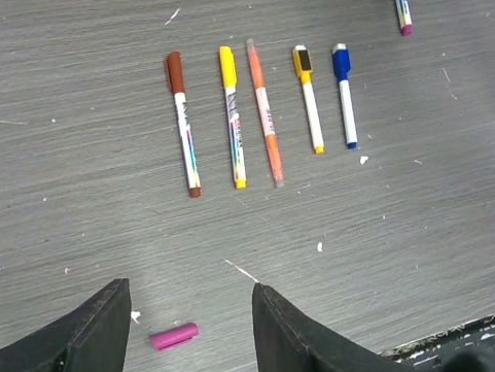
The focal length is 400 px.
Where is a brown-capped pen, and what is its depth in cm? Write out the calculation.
Position in the image: (173, 61)
Endpoints: (171, 53), (194, 197)
Span in pixels = sqrt((194 - 171)**2 + (197 - 53)**2) = 146 px
True span ~ 14.1 cm
Distance from the camera = focal length * true span / span in pixels = 400 * 14.1 / 146 = 38.6 cm
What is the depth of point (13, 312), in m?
0.34
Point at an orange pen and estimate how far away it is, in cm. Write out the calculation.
Position in the image: (255, 68)
Endpoints: (249, 39), (280, 185)
Span in pixels = sqrt((280 - 249)**2 + (185 - 39)**2) = 149 px
True span ~ 15.3 cm
Distance from the camera = focal length * true span / span in pixels = 400 * 15.3 / 149 = 41.1 cm
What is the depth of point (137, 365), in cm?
34.8
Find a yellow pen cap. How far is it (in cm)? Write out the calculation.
Position in the image: (228, 71)
Endpoints: (225, 47), (230, 86)
Span in pixels = sqrt((230 - 225)**2 + (86 - 47)**2) = 39 px
True span ~ 4.0 cm
Distance from the camera = focal length * true span / span in pixels = 400 * 4.0 / 39 = 41.0 cm
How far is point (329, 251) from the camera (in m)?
0.40
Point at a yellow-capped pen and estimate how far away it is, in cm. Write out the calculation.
Position in the image: (302, 55)
Endpoints: (299, 45), (320, 153)
Span in pixels = sqrt((320 - 299)**2 + (153 - 45)**2) = 110 px
True span ~ 11.4 cm
Distance from the camera = focal length * true span / span in pixels = 400 * 11.4 / 110 = 41.5 cm
